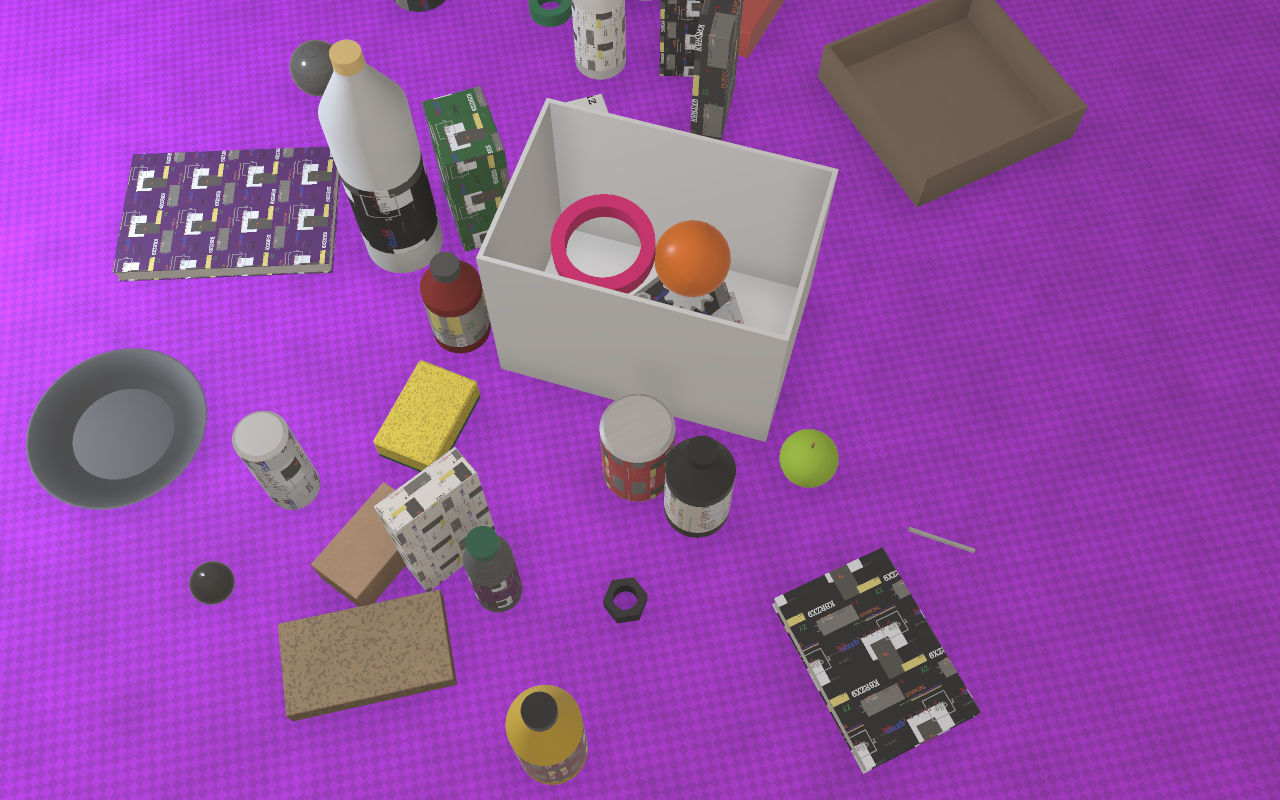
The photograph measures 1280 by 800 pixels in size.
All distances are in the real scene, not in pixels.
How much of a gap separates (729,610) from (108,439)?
68.0 cm

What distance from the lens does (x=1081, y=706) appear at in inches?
44.97

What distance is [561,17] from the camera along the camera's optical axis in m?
1.518

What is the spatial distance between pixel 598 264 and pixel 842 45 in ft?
1.354

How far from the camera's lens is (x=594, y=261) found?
4.478ft

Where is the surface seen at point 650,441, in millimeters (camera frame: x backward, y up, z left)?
(-1147, -40, -10)

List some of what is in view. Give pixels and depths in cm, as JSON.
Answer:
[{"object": "box", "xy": [468, 161], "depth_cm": 123.7}, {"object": "can", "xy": [276, 459], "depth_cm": 112.6}]

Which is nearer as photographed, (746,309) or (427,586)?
(427,586)

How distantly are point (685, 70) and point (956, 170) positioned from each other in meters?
0.358

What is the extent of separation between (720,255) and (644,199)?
0.156m

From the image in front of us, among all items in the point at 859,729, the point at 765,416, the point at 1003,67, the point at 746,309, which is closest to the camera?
the point at 859,729

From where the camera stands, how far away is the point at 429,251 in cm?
135.1

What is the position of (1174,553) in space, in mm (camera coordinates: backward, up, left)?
(-1210, -156, -544)

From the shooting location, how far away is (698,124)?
4.661 ft

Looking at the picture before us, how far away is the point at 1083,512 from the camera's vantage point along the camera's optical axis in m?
1.230

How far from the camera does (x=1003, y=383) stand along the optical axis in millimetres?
1297

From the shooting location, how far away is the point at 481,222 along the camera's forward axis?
1336mm

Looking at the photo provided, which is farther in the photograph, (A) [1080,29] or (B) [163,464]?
(A) [1080,29]
